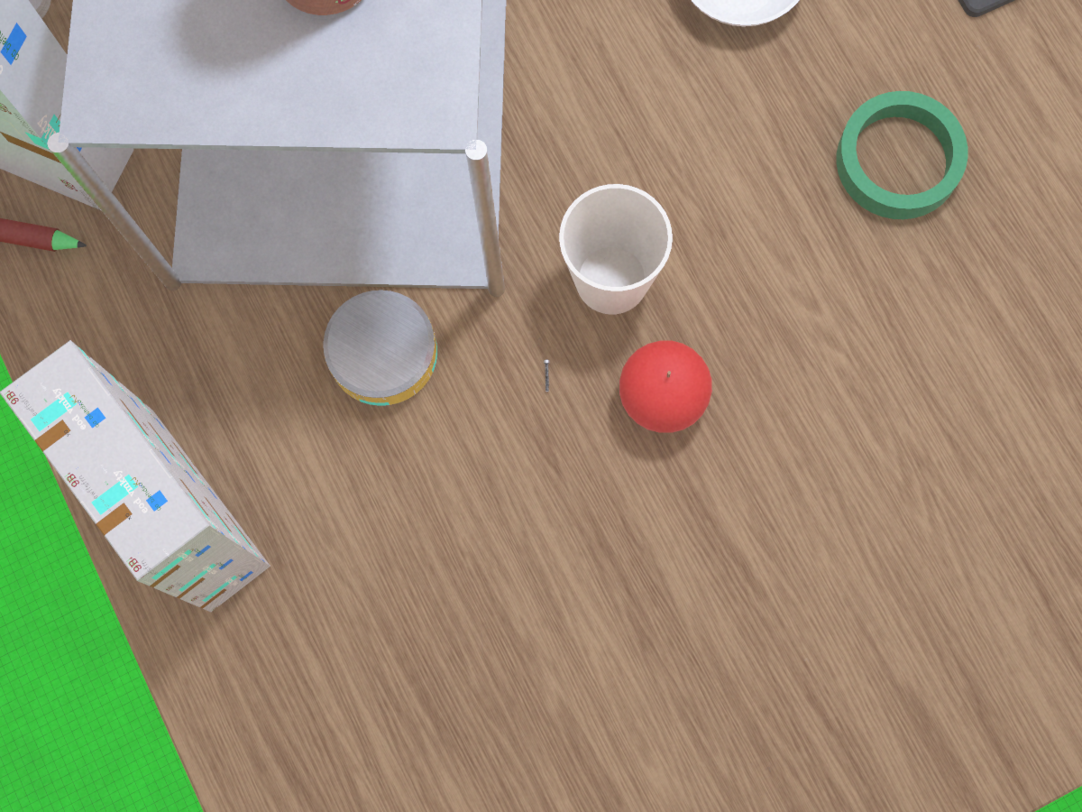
From the camera, how far is the cup at <615, 245>? -> about 119.8 centimetres
what depth is the box at <133, 480> at -> about 96.0 centimetres
what depth is the can at <380, 347> at -> about 115.3 centimetres
How far is the can at <380, 347> away from the spot at pixel <1028, 366>? -> about 50.0 centimetres
Give the depth of the spot at pixel <1010, 456> relative to the camera. -> about 116.2 centimetres
If you measured straight from the box at <133, 480> to the cup at <615, 245> with a ruler, what would you get? -> about 43.2 centimetres
How far from the camera would you say the spot at pixel <158, 778> is? -> about 171.3 centimetres
If I'm looking through this camera, how far away is the spot at pixel <1028, 366>? -> about 117.7 centimetres
